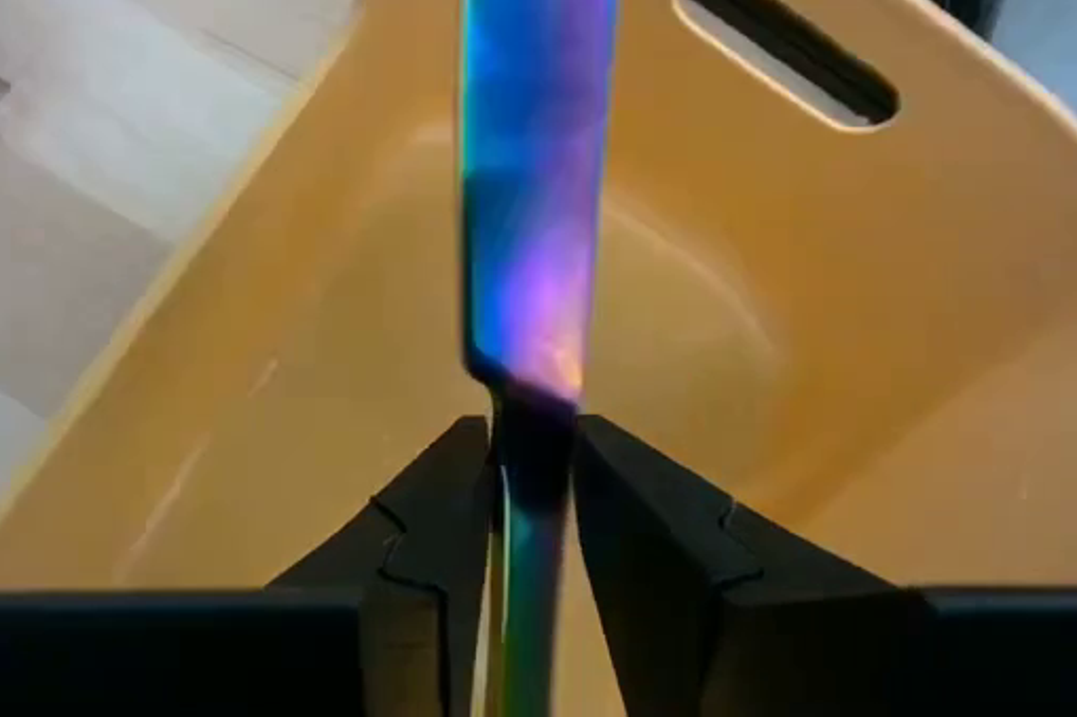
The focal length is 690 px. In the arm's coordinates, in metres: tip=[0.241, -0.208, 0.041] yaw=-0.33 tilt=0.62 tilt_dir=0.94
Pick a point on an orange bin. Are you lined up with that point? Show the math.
Orange bin: at (339, 360)
Where the gripper would land if it went straight down: (548, 453)
Gap right in the picture ≈ -0.033 m
Gap up in the picture ≈ 0.022 m
Picture right, in the arm's axes = (cos(yaw), sin(yaw)) = (cos(-0.33), sin(-0.33)) = (0.946, -0.324)
Picture up, in the arm's axes = (-sin(yaw), cos(yaw)) = (0.324, 0.946)
Move = gap right * picture right + gap up * picture up = -0.033 * (0.946, -0.324) + 0.022 * (0.324, 0.946) = (-0.024, 0.032) m
Target = tip + move = (0.241, -0.208) + (-0.024, 0.032) = (0.217, -0.176) m
Length of the move = sqrt((-0.024)^2 + 0.032^2) = 0.040 m
Lined up (within 0.02 m)? 0.040 >= 0.02, so no
